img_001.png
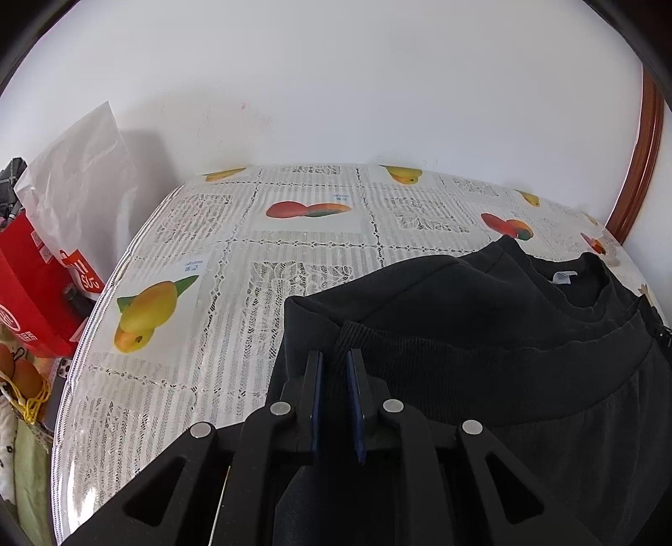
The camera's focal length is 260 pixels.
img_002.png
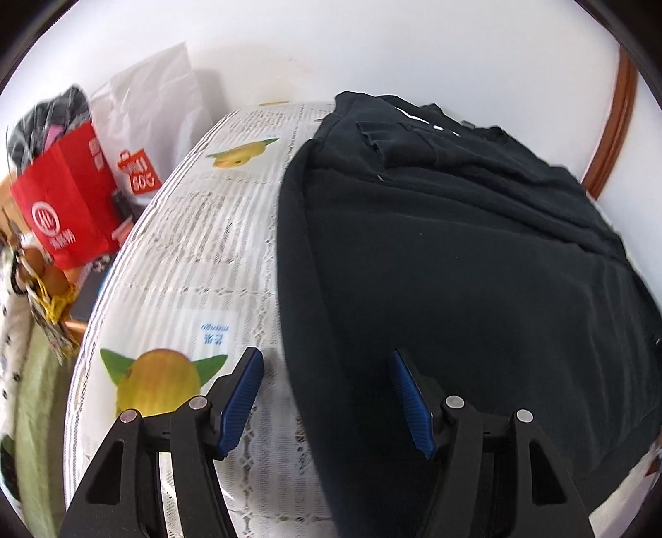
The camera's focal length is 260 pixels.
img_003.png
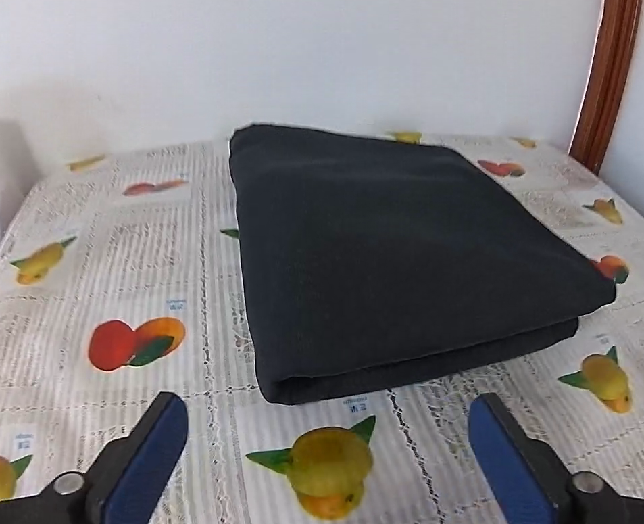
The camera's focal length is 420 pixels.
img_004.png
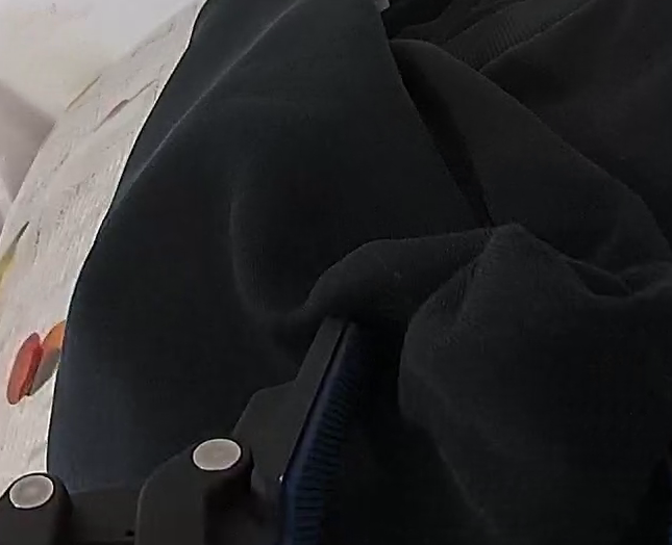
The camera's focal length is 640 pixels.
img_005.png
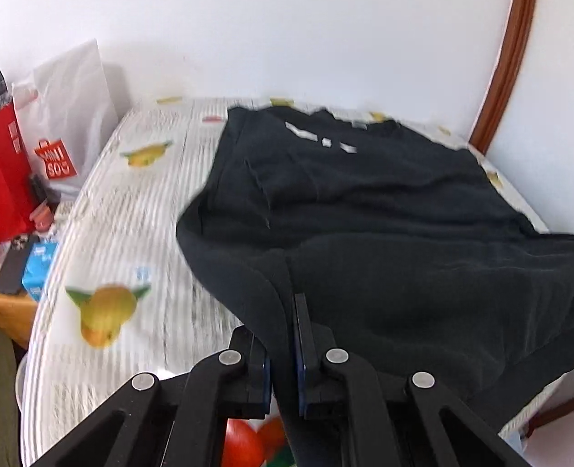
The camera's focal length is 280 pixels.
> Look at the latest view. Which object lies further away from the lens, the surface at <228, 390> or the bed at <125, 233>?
The bed at <125, 233>
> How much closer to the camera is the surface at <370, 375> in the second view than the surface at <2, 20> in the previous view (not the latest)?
48.5 centimetres
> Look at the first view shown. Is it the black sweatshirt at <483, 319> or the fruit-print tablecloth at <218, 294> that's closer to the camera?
The black sweatshirt
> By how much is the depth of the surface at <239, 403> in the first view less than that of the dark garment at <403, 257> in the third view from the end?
17.8 centimetres
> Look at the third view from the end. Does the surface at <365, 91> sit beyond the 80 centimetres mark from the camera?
No
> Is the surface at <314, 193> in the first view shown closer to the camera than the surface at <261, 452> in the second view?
No
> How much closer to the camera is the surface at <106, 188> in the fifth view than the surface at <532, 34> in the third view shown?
27.7 centimetres
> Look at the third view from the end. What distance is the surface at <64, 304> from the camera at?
33.3 centimetres
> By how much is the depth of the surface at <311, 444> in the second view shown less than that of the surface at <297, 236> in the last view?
16.0 centimetres
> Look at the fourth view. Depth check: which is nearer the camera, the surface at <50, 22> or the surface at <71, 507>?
The surface at <71, 507>
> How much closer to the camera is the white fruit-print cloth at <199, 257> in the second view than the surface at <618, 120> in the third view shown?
48.8 centimetres
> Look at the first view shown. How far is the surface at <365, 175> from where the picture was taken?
31.0 centimetres
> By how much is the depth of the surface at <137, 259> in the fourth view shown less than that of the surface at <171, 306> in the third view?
18.7 centimetres
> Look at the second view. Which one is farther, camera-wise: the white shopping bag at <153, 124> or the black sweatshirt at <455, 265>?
The white shopping bag
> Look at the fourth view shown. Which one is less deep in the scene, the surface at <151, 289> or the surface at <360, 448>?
The surface at <360, 448>
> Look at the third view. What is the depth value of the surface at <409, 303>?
27.7 centimetres
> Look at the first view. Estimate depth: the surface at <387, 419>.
6.9 centimetres
